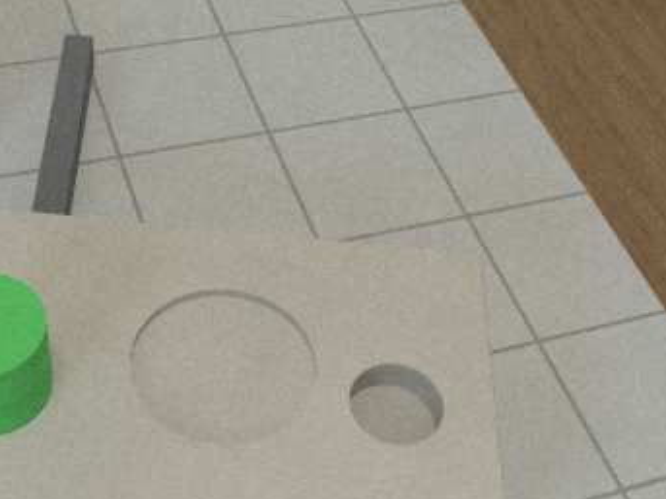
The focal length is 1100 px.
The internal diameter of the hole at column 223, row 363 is 47 mm.
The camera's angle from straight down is 41°.
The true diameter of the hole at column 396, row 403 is 24 mm.
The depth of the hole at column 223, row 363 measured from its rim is 3 mm.
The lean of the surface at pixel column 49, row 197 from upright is 90°.
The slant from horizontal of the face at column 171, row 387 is 0°.
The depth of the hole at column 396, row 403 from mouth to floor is 10 mm.
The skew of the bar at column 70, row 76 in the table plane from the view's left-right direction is 88°.
